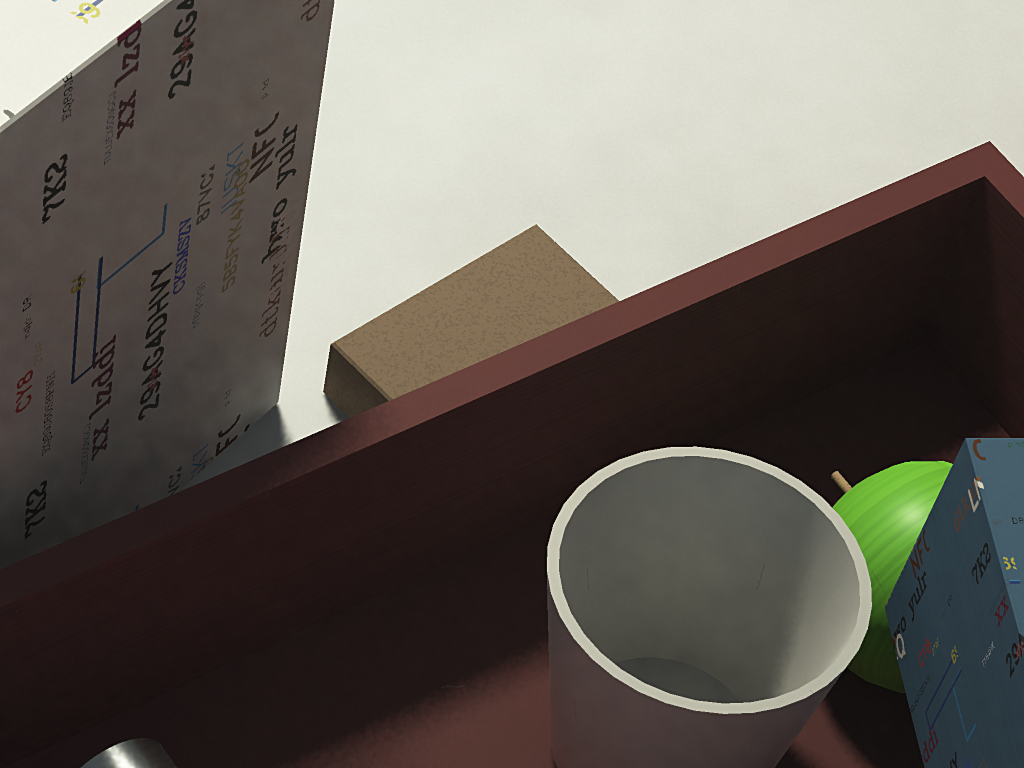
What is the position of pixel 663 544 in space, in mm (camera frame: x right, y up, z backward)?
(39, -42, -922)

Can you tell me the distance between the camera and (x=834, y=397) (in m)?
1.022

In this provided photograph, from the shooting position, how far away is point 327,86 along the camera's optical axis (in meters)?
1.077

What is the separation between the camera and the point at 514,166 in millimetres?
1066

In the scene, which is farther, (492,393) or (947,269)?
(947,269)

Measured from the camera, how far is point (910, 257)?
0.995 meters

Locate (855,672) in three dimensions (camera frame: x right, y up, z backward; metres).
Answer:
(0.091, -0.076, -0.942)

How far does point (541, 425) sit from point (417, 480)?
0.129ft

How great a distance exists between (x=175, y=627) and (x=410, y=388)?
0.111 m

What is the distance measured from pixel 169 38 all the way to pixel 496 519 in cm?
20.5

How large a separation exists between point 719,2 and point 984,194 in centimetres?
16.5

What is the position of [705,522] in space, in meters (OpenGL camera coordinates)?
(0.050, -0.036, -0.918)

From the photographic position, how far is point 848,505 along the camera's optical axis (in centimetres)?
93.3

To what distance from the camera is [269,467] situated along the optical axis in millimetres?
886

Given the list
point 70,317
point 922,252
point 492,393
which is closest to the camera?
point 70,317

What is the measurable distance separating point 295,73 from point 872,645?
211 mm

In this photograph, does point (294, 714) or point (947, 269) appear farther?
point (947, 269)

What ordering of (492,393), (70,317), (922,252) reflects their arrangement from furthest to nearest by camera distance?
(922,252)
(492,393)
(70,317)

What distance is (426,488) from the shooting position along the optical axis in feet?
3.045

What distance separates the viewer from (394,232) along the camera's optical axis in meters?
1.043

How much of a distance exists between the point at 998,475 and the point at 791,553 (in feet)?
0.258

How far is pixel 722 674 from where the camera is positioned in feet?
3.103
